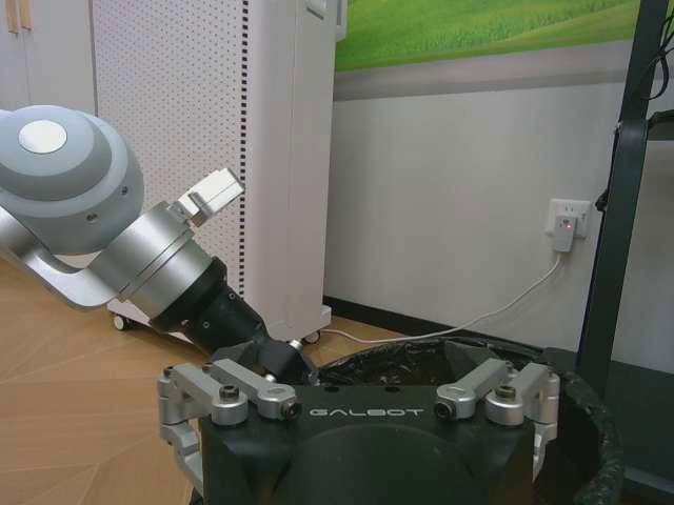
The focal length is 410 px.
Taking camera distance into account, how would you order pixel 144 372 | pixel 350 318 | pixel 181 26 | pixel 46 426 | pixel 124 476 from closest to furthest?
1. pixel 124 476
2. pixel 46 426
3. pixel 181 26
4. pixel 144 372
5. pixel 350 318

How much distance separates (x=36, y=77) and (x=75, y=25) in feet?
0.933

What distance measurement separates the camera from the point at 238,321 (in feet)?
0.980

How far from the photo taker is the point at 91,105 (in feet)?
3.597

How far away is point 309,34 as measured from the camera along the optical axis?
868mm

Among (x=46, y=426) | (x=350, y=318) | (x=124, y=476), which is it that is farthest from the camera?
(x=350, y=318)

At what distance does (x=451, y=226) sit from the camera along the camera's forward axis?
3.632 feet

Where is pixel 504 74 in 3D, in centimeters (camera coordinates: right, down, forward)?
(41.9, -43.5, 98.2)

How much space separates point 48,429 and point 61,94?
3.119 feet

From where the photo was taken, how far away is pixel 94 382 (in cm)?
87.3

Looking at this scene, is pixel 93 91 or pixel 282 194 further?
pixel 93 91

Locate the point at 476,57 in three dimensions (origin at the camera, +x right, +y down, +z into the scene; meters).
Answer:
(0.361, -0.489, 1.012)

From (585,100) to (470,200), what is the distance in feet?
1.078

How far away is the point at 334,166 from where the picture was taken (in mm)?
1283

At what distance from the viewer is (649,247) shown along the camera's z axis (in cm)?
87.1

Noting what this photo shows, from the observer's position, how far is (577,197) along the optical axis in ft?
3.056

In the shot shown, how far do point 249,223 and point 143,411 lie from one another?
0.414m

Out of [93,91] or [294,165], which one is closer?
[294,165]

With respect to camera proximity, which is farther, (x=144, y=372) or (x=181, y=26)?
(x=144, y=372)

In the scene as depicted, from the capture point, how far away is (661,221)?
2.800ft

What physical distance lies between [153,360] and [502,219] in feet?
3.032

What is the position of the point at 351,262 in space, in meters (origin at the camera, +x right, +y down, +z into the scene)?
(0.064, 0.025, 1.298)

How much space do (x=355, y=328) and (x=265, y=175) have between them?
2.004 feet
